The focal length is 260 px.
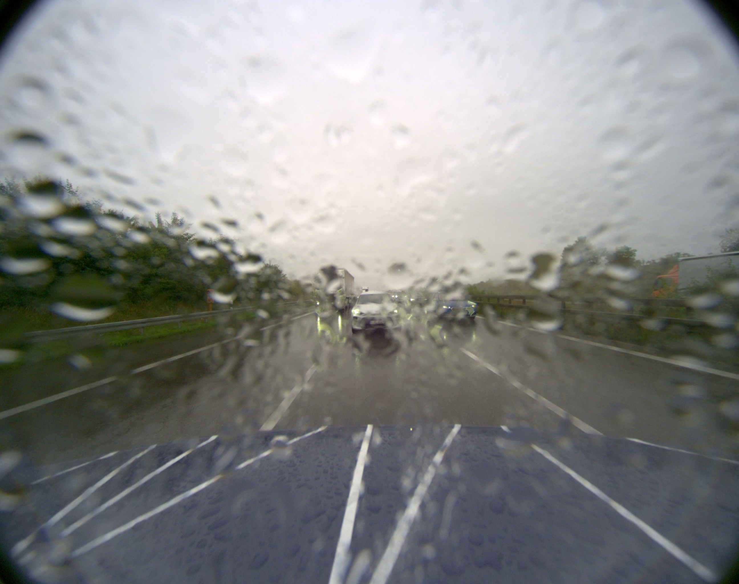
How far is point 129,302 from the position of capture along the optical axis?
1448 cm

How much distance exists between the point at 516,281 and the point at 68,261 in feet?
250

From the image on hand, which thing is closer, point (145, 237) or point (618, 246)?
point (145, 237)

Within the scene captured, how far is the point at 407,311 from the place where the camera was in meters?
21.0

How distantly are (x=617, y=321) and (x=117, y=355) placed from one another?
15.9m

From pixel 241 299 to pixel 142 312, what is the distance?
1182 centimetres

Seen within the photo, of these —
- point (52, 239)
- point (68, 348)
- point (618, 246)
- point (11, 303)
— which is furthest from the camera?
point (618, 246)

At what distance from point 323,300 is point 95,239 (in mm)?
14094

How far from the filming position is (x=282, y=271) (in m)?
37.4

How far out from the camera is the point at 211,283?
2061cm

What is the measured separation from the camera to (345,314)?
781 inches

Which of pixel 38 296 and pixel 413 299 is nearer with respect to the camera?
pixel 38 296

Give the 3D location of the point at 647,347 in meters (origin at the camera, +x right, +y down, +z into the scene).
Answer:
(6.94, 1.31, 6.51)

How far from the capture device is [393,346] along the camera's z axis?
367 inches

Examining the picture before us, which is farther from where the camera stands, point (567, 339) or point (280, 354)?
point (567, 339)

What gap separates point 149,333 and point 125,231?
9.41 m

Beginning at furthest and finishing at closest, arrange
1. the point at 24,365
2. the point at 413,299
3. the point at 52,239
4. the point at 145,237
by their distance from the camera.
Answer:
the point at 413,299
the point at 145,237
the point at 52,239
the point at 24,365

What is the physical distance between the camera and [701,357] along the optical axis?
535 cm

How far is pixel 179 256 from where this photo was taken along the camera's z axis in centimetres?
1811

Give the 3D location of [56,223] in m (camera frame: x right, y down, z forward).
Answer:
(-13.49, -3.06, 11.14)

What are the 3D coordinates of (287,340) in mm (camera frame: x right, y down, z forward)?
(-3109, 1672, 9644)

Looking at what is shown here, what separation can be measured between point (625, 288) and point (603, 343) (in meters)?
37.5

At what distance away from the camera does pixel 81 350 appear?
26.8 ft
